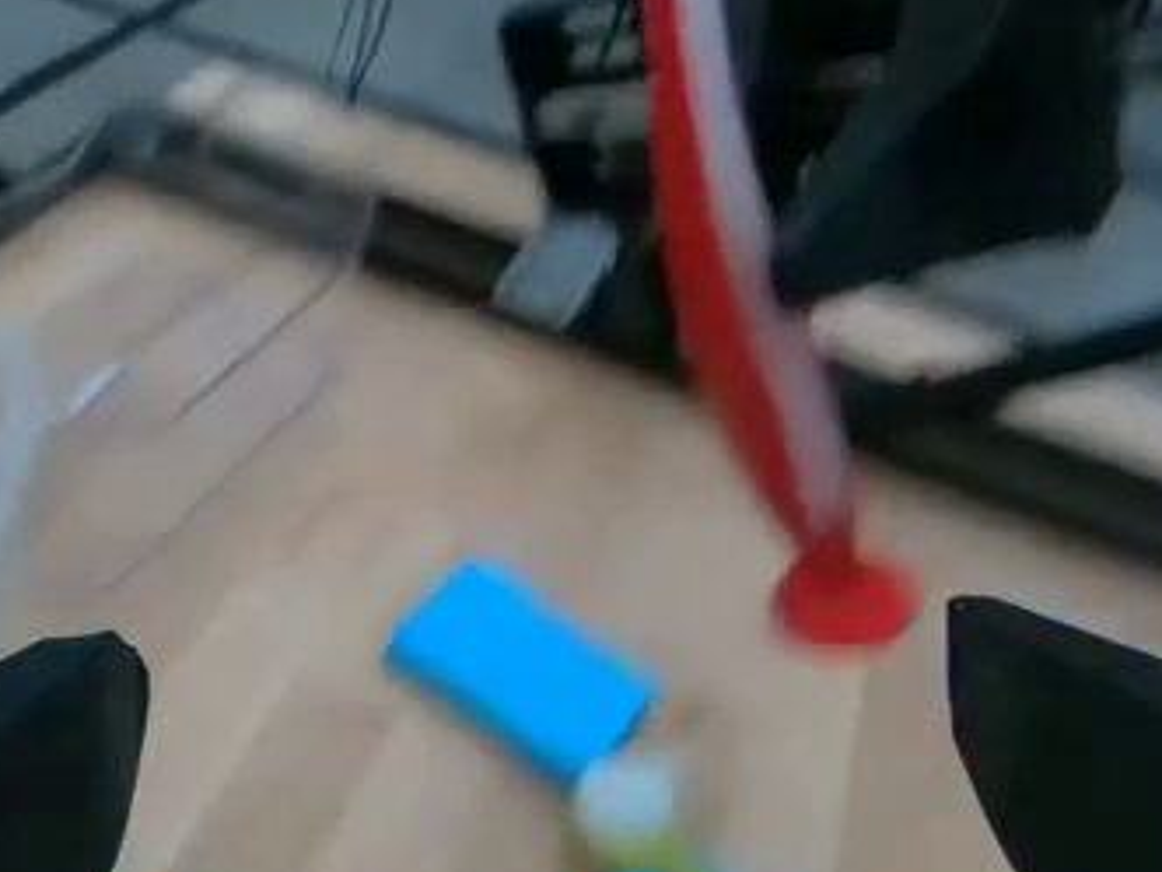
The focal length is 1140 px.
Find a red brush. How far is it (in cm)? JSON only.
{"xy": [750, 351], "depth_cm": 17.8}
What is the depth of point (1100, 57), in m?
0.196
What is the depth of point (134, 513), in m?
0.546
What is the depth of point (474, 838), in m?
0.449
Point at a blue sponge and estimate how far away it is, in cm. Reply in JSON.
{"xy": [484, 646], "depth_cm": 49.7}
